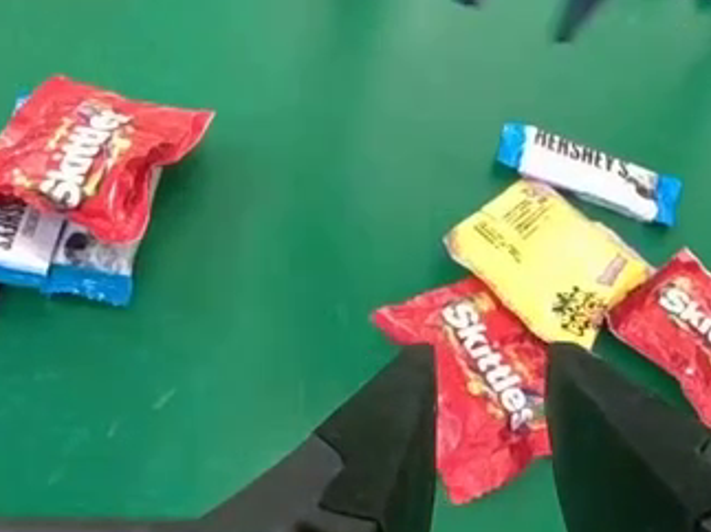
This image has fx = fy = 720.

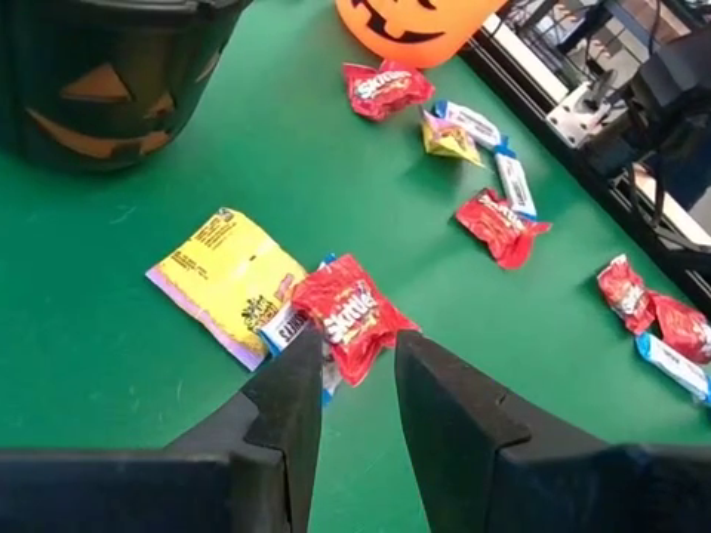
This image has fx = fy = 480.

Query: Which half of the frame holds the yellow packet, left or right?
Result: left
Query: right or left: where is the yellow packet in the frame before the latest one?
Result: right
